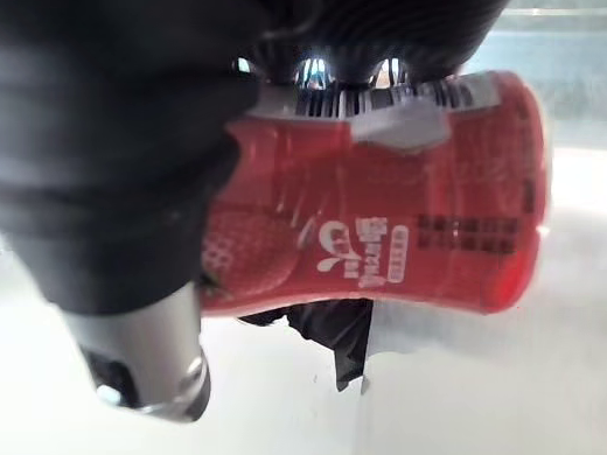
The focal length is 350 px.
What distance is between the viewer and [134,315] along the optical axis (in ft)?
0.212

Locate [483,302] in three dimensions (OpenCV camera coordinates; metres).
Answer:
(0.044, 0.018, 0.089)

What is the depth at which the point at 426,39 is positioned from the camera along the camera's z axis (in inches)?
3.18

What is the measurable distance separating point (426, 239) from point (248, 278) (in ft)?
0.142

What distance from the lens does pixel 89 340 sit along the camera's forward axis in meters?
0.067

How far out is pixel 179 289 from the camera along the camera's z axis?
0.068 meters

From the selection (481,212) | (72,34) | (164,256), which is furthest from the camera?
(481,212)

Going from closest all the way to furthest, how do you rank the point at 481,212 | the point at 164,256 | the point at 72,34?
the point at 72,34
the point at 164,256
the point at 481,212

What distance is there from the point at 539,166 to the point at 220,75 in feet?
0.229

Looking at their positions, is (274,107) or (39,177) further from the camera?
(274,107)

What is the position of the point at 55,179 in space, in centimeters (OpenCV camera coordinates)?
(-3.6, -0.7, 4.9)

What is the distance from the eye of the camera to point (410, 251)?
86 mm

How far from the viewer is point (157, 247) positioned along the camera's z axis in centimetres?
6.0

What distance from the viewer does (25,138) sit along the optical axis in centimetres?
4.6

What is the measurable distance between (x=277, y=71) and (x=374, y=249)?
5.3 cm

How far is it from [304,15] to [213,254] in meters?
0.052

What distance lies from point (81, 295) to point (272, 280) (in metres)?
0.040

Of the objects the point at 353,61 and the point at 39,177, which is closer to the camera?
the point at 39,177

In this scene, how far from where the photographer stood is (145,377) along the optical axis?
0.072 m

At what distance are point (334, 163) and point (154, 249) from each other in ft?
0.148

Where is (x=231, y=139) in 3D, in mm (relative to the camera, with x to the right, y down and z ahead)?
(-14, -17, 66)

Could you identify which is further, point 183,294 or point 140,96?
point 183,294

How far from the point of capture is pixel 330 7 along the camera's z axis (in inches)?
2.81
